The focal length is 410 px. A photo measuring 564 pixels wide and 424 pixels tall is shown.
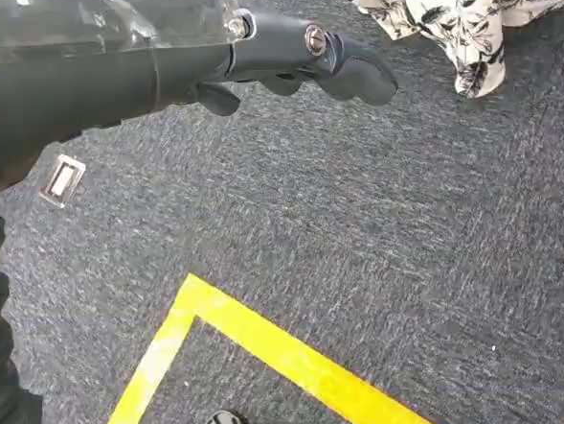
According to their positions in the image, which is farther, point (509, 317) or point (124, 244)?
point (124, 244)

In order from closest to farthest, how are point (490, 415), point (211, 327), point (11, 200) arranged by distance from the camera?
point (490, 415), point (211, 327), point (11, 200)

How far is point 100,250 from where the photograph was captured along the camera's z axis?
92.5cm

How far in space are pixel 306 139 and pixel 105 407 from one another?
25.19 inches

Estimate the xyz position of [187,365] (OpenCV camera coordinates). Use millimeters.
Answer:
(-170, 276, 736)

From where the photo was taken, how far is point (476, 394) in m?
0.522

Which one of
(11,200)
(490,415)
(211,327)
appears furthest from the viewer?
(11,200)

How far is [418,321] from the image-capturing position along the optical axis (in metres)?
0.581

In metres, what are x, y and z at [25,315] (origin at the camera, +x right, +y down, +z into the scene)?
(-0.602, 0.242, 0.974)

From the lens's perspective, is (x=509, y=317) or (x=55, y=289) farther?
(x=55, y=289)

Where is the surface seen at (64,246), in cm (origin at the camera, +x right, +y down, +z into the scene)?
(-51.3, 8.1, 98.3)

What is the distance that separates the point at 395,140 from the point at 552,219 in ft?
0.857

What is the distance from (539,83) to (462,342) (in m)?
0.402

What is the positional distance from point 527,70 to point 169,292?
729 millimetres

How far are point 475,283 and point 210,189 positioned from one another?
0.516m

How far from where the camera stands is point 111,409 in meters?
0.783

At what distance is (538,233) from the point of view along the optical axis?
0.544 m

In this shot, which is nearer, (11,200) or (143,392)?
(143,392)

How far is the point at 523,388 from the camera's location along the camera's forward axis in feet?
1.639

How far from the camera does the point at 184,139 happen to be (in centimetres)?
91.0

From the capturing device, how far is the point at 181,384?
729 mm

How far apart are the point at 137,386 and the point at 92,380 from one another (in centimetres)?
12.2

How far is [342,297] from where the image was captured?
25.38 inches
